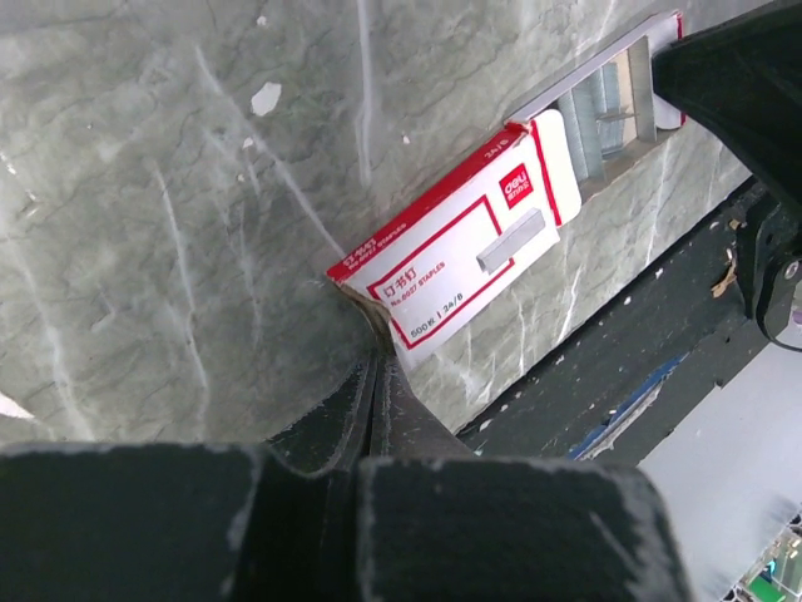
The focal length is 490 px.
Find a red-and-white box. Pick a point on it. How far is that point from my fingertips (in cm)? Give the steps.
Where the fingertips would meet: at (379, 362), depth ~ 14.9 cm
Red-and-white box: at (485, 222), depth ~ 14.0 cm
Ahead = object depth - fingertip depth = 14.0 - 14.9 = -0.9 cm
Right of the fingertips ~ 3.0 cm
Down from the fingertips ~ -4.1 cm
Distance = sqrt(ahead**2 + right**2 + down**2) = sqrt((-0.9)**2 + 3.0**2 + (-4.1)**2) = 5.2 cm
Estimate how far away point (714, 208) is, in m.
0.23
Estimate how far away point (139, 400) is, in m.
0.12
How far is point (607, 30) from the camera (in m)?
0.15
